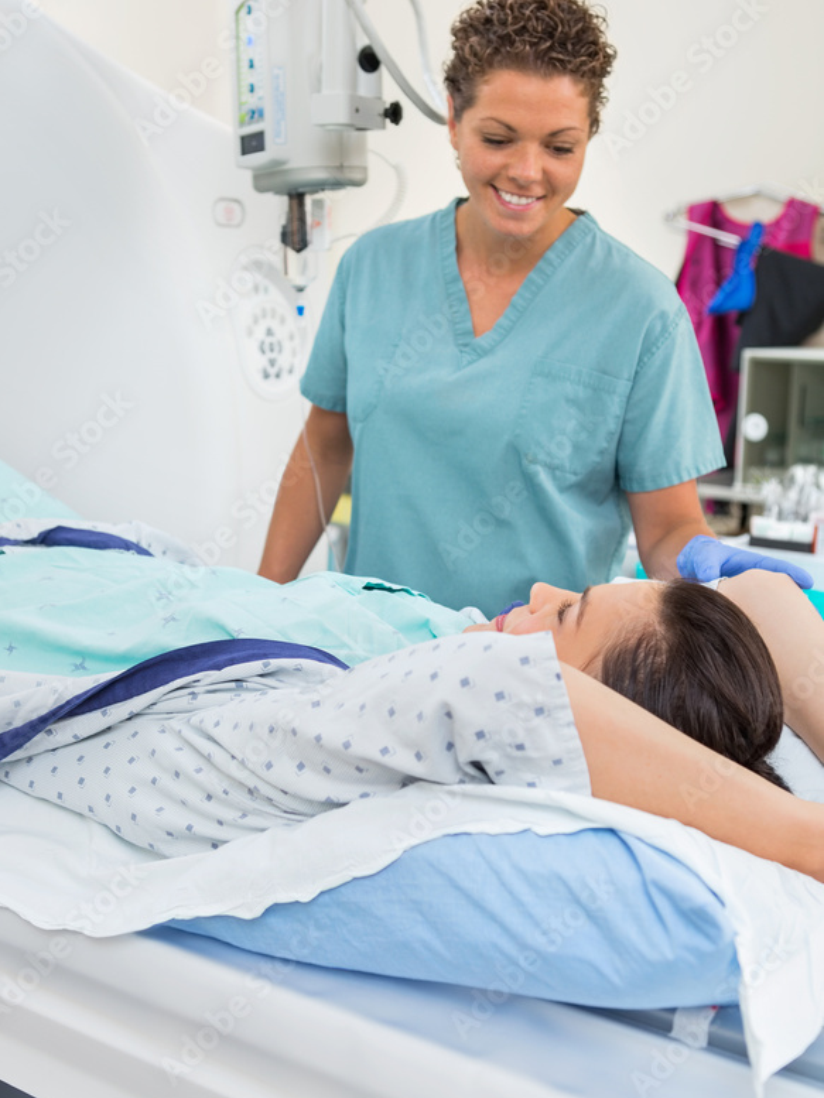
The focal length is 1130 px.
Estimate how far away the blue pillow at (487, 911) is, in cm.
68.6
